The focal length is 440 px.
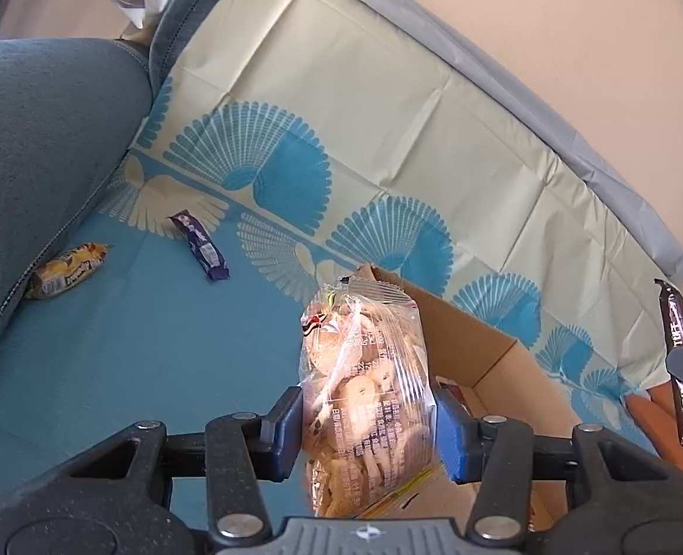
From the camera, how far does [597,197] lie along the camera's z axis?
3.108 ft

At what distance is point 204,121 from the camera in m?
0.605

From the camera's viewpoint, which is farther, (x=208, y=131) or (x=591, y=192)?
(x=591, y=192)

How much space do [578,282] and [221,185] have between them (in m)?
0.850

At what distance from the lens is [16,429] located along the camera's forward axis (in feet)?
0.709

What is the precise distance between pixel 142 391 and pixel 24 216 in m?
0.165

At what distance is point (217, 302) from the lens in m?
0.488

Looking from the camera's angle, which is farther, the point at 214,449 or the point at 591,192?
the point at 591,192

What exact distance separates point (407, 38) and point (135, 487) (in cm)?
78.1

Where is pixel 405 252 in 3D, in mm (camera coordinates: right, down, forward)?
(116, -45, 792)

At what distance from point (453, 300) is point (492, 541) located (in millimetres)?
849

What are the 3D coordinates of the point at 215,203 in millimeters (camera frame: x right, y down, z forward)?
(-191, -112, 638)

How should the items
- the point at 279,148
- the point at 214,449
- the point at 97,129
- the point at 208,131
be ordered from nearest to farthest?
the point at 214,449 → the point at 97,129 → the point at 208,131 → the point at 279,148

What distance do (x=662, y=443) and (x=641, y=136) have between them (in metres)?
0.939

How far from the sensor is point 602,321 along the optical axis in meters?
1.049

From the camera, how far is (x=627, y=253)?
40.29 inches

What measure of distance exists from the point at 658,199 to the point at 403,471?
1.443m

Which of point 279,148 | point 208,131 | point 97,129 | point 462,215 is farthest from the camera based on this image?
point 462,215

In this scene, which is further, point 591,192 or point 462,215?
point 591,192

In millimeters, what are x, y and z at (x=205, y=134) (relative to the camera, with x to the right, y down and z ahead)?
(-205, -213, 610)

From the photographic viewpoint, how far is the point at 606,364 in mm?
1109

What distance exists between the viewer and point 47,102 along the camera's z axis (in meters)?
0.264

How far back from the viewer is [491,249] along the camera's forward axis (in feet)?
2.826
